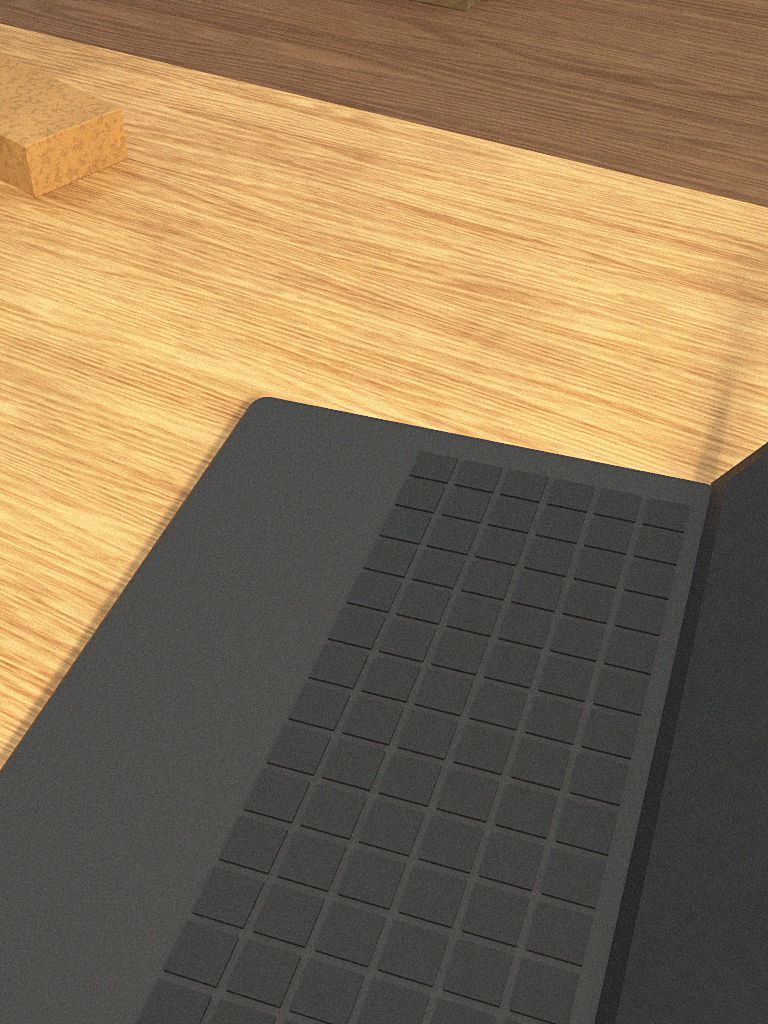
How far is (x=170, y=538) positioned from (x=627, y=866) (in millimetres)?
213

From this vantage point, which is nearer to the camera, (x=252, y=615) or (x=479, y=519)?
(x=252, y=615)

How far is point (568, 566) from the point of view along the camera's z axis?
0.48 m

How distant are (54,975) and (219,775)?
79 mm

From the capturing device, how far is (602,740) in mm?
421

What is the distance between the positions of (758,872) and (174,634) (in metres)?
0.22

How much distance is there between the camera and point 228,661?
1.473ft

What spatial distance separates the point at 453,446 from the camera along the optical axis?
53.8cm

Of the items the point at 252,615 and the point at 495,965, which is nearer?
the point at 495,965

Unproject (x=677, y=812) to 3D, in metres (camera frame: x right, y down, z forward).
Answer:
(0.087, 0.089, 0.382)

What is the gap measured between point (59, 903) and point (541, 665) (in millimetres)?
176

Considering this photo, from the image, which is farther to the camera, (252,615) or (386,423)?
(386,423)

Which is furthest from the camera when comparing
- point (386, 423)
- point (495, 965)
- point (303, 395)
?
point (303, 395)

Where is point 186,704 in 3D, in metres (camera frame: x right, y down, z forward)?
(-0.067, 0.065, 0.434)

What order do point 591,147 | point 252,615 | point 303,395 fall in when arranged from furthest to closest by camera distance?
point 591,147 → point 303,395 → point 252,615

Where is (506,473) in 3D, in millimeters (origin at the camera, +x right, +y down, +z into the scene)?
(50, -16, 525)

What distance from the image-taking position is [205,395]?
1.923ft

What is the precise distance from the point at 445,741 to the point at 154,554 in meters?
0.14

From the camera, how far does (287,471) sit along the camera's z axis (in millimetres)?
526

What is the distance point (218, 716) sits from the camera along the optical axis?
431 millimetres

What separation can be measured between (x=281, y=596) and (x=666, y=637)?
0.14m

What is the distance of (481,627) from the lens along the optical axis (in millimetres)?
459

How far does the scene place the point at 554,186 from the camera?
0.73 meters
